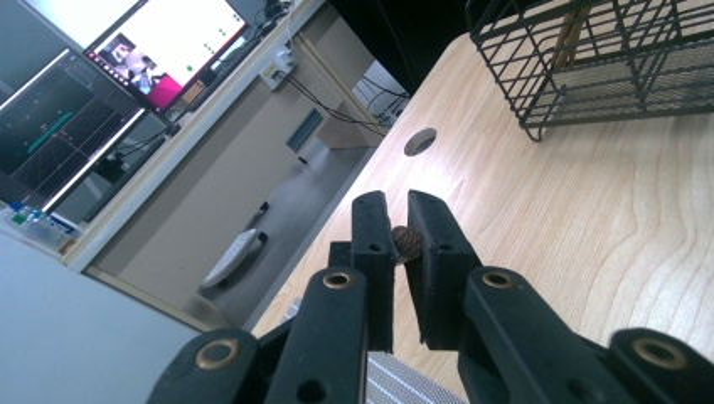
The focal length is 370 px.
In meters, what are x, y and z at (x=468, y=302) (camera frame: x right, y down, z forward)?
(0.022, 0.020, 0.072)

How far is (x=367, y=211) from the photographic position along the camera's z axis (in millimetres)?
96

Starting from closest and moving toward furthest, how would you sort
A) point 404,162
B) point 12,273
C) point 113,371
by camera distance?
point 404,162, point 12,273, point 113,371

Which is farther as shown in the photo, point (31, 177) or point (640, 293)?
point (31, 177)

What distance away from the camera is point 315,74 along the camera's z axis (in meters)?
1.59

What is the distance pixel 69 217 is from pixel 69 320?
662 mm

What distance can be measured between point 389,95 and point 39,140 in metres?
1.56

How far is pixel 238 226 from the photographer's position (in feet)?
4.87

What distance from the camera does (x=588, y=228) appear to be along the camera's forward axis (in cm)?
25.7

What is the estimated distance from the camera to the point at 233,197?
145.7 cm

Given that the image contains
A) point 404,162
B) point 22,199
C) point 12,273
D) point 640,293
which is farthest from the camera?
point 22,199

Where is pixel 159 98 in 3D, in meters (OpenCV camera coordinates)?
(-0.862, -0.450, 1.574)

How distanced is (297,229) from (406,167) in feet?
4.82

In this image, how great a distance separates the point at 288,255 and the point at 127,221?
0.72m

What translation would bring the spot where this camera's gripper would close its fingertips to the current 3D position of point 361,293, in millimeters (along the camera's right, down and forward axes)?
(-9, 9, -47)

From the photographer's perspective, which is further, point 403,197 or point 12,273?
point 12,273

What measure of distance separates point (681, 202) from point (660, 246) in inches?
1.33

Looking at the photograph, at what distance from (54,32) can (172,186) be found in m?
0.80

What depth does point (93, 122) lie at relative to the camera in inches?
57.97

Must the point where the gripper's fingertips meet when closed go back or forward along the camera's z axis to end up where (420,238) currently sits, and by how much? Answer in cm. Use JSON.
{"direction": "back", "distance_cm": 2.3}

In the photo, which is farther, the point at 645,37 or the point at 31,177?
the point at 31,177

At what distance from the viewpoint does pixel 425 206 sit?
0.10 meters

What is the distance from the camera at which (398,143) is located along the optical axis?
51.1 centimetres

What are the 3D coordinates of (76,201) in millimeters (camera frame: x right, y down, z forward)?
(-1272, -5, 1637)

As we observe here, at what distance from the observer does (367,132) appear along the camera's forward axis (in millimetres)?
1843

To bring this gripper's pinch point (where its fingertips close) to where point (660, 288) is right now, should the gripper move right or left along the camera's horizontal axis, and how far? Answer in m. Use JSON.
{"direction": "right", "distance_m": 0.163}

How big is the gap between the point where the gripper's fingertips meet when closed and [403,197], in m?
0.31
